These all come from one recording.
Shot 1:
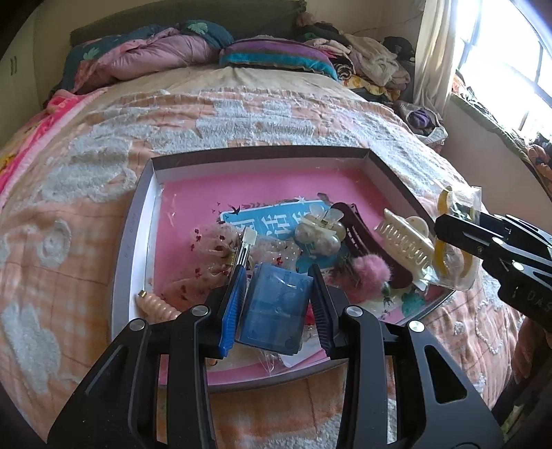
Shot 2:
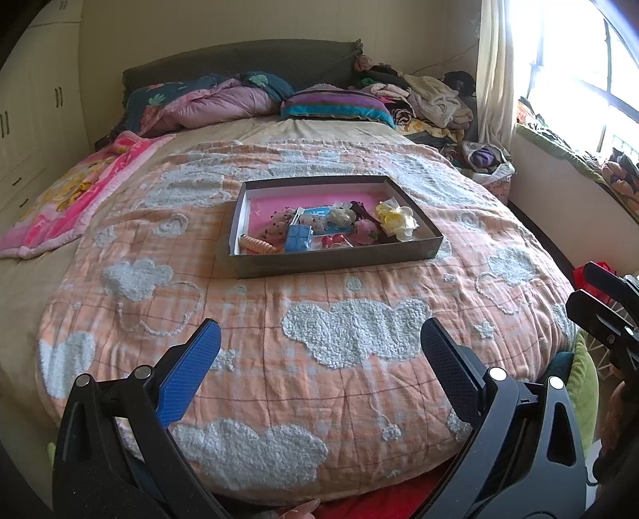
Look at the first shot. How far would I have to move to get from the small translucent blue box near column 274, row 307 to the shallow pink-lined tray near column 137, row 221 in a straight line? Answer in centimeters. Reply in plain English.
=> Measured in 3D, the distance from the small translucent blue box near column 274, row 307 to the shallow pink-lined tray near column 137, row 221 is 14.7 cm.
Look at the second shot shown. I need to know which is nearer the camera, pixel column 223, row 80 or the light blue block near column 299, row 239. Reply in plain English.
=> Comparing pixel column 223, row 80 with the light blue block near column 299, row 239, the nearer to the camera is the light blue block near column 299, row 239.
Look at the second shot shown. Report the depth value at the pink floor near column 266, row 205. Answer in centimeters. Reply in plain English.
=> The range from the camera to the pink floor near column 266, row 205 is 45.4 cm.
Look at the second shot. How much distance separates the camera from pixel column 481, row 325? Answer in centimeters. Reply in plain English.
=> The camera is separated from pixel column 481, row 325 by 26.2 cm.
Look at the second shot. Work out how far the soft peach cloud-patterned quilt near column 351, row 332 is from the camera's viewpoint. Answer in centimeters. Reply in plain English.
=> Relative to the camera, the soft peach cloud-patterned quilt near column 351, row 332 sits at a depth of 26.3 cm.
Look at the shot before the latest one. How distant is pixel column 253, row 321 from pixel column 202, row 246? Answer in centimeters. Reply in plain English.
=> Going straight from pixel column 202, row 246 to pixel column 253, row 321 covers 8.2 cm.
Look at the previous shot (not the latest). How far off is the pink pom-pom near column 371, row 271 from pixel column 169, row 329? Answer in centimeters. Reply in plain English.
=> From pixel column 169, row 329 to the pink pom-pom near column 371, row 271 it is 13.8 cm.
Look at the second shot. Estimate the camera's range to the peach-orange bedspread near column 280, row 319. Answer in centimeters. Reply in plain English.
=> The picture puts the peach-orange bedspread near column 280, row 319 at a depth of 26.7 cm.
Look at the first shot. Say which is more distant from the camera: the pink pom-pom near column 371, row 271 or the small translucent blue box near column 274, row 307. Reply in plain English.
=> Of the pink pom-pom near column 371, row 271 and the small translucent blue box near column 274, row 307, the more distant from the viewpoint is the pink pom-pom.
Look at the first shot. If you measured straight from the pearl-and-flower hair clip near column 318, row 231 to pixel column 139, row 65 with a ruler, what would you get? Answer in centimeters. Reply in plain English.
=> The pearl-and-flower hair clip near column 318, row 231 and pixel column 139, row 65 sit about 116.4 cm from each other.
